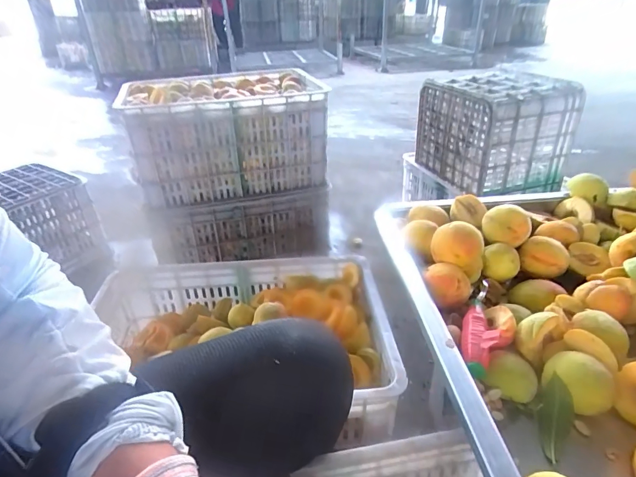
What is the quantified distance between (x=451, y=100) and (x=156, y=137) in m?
0.826

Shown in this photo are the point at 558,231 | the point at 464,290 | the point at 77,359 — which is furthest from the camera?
the point at 558,231

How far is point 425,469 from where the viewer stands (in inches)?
20.79

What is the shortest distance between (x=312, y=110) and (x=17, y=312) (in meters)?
0.916

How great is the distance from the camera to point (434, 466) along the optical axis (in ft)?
1.742

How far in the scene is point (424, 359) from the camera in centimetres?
102.8

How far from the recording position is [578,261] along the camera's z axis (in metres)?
0.563

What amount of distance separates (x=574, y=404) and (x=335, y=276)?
0.543 metres

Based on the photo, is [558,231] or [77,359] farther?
[558,231]

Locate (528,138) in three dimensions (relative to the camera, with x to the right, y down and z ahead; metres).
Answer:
(0.578, -0.275, 1.118)

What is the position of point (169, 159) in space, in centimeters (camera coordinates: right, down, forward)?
(-37.6, -20.1, 103.9)

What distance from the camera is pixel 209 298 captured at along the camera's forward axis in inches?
35.16

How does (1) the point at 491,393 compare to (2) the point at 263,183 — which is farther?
(2) the point at 263,183

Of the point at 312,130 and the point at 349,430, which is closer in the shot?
the point at 349,430

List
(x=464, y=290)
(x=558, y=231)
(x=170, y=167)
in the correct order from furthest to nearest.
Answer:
1. (x=170, y=167)
2. (x=558, y=231)
3. (x=464, y=290)

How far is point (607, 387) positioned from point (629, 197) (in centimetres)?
38.8

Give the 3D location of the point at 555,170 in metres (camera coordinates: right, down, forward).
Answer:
(0.695, -0.199, 1.189)

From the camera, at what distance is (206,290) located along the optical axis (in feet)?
2.907

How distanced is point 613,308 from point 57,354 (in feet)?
1.785

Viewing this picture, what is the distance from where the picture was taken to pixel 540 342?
16.43 inches

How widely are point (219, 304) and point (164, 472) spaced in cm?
68.8

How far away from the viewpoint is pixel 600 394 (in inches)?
14.61

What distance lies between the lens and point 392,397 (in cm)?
58.1
